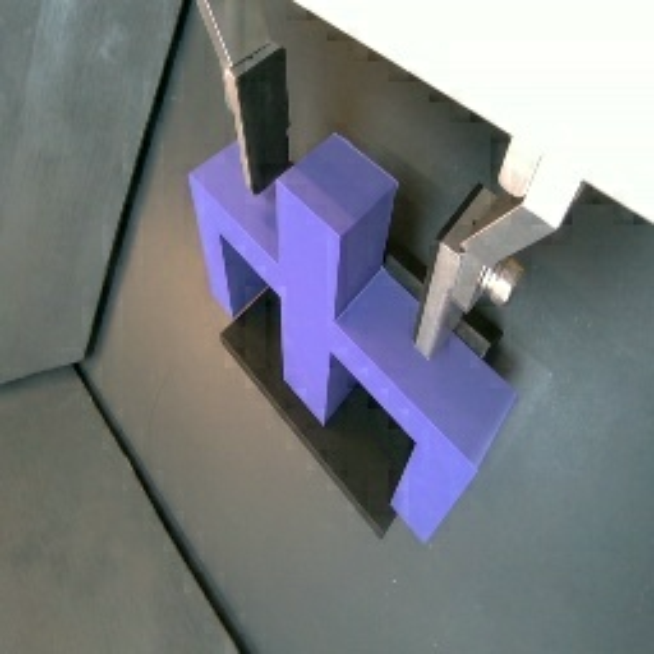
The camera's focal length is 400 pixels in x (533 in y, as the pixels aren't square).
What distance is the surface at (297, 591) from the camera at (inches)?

10 in

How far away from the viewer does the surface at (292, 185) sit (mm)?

135 mm

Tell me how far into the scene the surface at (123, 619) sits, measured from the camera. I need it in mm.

281 mm

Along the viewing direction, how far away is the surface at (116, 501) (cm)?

32 cm

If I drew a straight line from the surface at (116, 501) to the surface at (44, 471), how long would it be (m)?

0.07 m

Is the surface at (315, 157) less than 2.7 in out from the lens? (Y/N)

N

